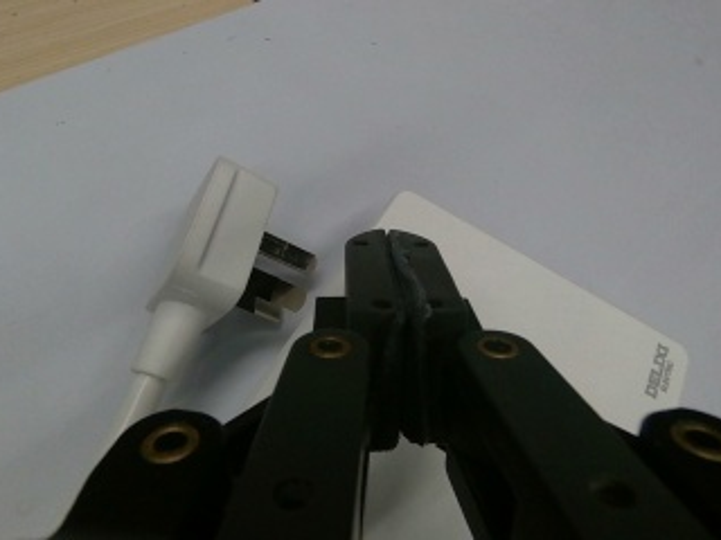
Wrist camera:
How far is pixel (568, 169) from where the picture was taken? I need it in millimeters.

176 millimeters

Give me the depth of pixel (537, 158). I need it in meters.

0.176 meters

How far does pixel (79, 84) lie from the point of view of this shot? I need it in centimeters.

16.3 centimeters

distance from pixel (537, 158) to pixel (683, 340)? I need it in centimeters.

7.6 centimeters

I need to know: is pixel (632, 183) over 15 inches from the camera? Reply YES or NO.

NO

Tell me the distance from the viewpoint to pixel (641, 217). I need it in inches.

6.7 inches

